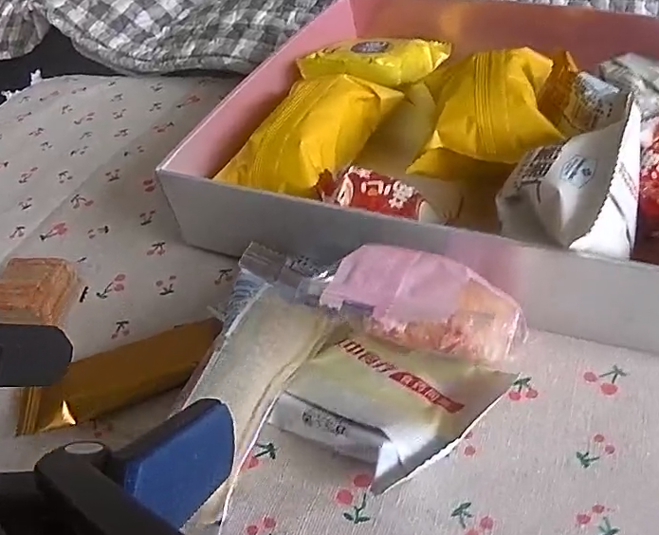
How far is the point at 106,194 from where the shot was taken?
0.42 metres

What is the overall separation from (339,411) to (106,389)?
4.04 inches

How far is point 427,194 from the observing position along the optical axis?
32.7cm

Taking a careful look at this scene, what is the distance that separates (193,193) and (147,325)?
0.208 feet

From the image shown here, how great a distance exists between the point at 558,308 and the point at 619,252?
31 millimetres

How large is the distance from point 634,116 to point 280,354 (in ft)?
0.54

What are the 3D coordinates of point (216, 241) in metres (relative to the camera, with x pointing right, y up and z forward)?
(-0.055, 0.012, 0.338)

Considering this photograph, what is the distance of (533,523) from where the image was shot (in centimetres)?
20.2

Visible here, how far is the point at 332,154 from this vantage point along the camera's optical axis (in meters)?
0.33

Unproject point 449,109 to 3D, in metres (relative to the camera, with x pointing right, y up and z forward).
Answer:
(0.053, 0.070, 0.305)

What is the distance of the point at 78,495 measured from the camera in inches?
3.18

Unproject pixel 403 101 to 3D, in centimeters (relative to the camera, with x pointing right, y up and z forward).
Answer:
(3.9, 8.9, 37.0)

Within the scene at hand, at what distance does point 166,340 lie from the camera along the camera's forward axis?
0.29 metres

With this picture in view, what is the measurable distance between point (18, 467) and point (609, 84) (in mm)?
304

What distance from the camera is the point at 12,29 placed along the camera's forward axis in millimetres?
649

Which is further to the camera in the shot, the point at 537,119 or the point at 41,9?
the point at 41,9

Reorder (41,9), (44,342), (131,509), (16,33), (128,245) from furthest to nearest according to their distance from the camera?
1. (16,33)
2. (41,9)
3. (128,245)
4. (44,342)
5. (131,509)

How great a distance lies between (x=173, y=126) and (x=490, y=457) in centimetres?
33.7

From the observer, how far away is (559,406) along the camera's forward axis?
0.24m

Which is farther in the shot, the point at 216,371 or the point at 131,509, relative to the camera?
the point at 216,371

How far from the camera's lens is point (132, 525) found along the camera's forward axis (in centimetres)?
7.4

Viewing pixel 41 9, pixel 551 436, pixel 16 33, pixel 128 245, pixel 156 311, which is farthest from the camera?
pixel 16 33

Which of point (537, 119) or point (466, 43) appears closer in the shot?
point (537, 119)
